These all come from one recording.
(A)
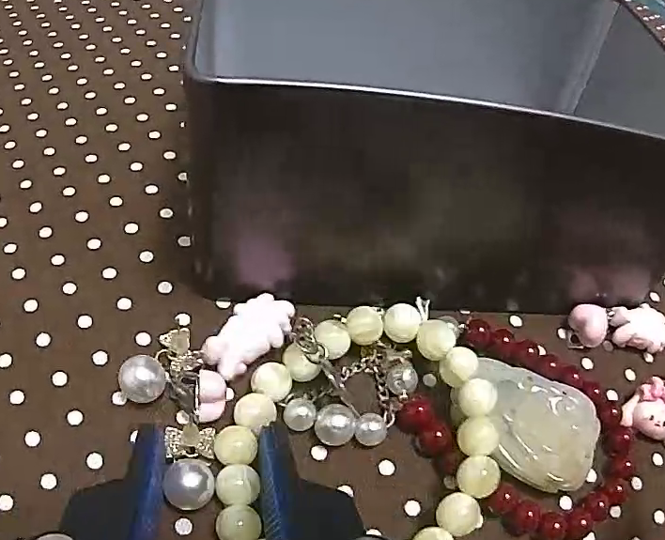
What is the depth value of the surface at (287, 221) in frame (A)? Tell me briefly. Roughly 13 centimetres from the viewpoint.
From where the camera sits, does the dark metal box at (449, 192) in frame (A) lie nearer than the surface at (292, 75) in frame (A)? Yes.
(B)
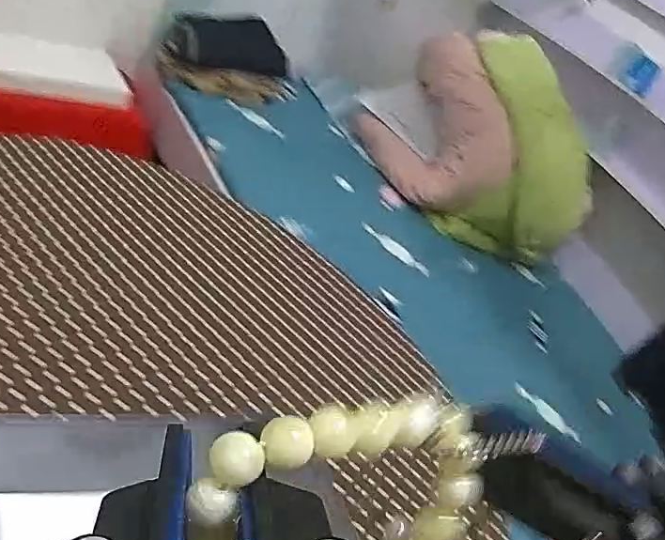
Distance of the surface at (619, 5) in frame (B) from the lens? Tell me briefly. Estimated at 171 centimetres.
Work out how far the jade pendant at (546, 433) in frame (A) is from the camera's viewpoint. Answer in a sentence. It's about 13 centimetres away.
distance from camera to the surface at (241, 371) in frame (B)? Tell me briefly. Somewhere near 37 centimetres.
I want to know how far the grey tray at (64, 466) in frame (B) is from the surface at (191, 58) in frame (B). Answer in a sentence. They're about 143 centimetres apart.
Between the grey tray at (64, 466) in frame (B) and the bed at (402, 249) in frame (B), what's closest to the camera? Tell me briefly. the grey tray
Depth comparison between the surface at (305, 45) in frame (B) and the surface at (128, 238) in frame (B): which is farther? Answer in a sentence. The farther one is the surface at (305, 45) in frame (B).
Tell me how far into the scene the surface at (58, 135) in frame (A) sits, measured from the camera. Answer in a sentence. I'd say 19 centimetres.
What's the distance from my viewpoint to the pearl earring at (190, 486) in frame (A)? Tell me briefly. 12 centimetres or so.
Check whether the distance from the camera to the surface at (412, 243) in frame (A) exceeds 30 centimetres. No.
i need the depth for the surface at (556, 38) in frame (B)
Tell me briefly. Roughly 183 centimetres.
